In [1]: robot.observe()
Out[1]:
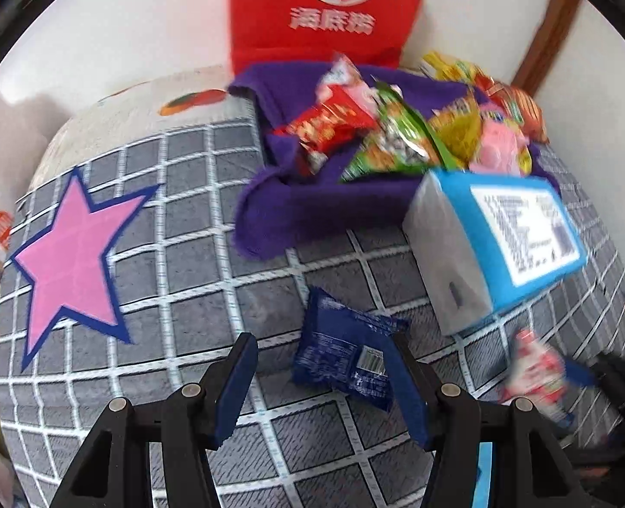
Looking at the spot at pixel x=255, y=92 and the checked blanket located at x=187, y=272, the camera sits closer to the checked blanket located at x=187, y=272.
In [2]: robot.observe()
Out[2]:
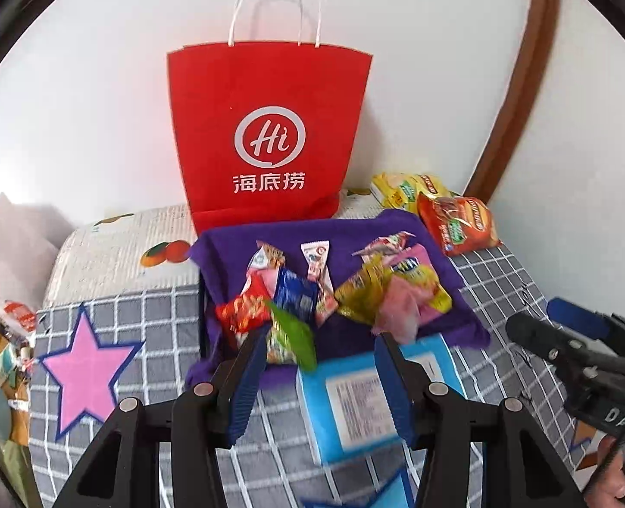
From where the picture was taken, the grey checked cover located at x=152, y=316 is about 27 cm away.
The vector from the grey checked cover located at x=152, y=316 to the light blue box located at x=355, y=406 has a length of 25 cm.
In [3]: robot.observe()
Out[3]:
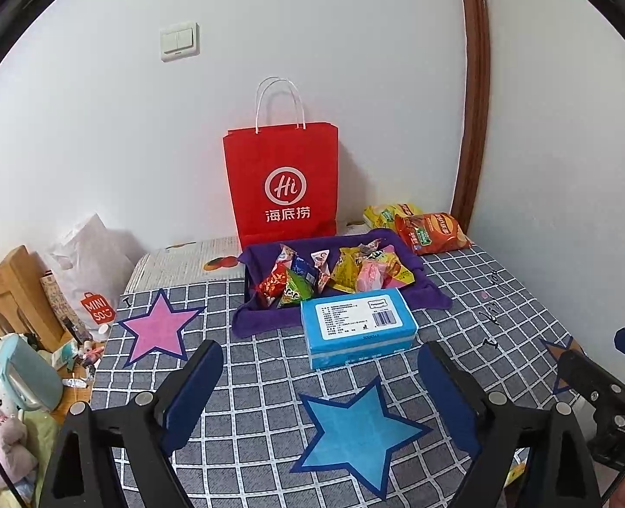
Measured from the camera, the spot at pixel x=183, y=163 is 55 cm away.
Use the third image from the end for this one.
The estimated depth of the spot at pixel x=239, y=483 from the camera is 10 cm.
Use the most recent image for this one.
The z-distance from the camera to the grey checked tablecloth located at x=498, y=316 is 41 cm.
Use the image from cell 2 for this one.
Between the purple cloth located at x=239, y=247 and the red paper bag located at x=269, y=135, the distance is 15 cm.
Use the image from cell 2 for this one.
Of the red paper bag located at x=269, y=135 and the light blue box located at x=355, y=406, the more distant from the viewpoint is the red paper bag.
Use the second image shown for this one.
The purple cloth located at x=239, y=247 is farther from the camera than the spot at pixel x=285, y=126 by 6 cm.
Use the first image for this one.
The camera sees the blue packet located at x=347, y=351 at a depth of 12 cm.
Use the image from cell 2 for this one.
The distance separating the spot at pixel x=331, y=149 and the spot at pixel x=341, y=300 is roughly 19 cm.
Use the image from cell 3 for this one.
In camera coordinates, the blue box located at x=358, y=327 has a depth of 34 cm.
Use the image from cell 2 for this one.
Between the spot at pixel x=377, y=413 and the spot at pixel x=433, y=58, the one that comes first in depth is the spot at pixel x=377, y=413.
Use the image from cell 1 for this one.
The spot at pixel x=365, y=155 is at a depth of 16 cm.
